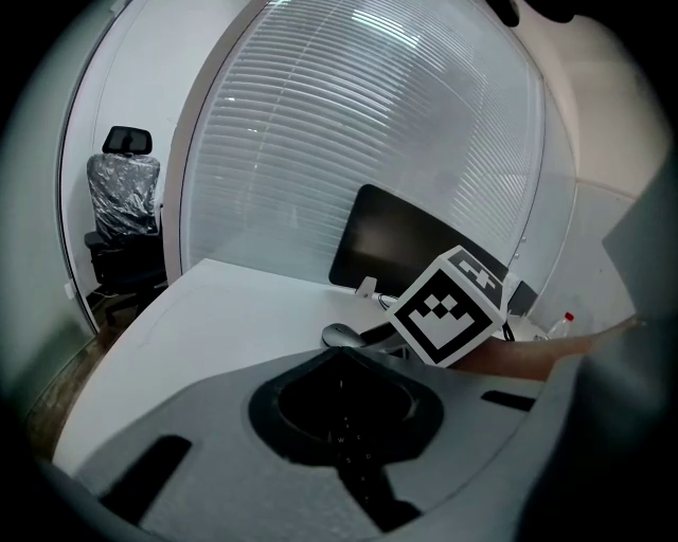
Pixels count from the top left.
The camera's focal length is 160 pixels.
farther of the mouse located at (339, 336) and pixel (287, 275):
pixel (287, 275)
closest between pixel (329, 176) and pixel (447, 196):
pixel (329, 176)
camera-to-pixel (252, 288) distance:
288 mm
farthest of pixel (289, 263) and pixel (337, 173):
pixel (289, 263)
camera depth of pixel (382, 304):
396 mm
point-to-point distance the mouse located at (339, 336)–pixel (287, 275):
210 mm
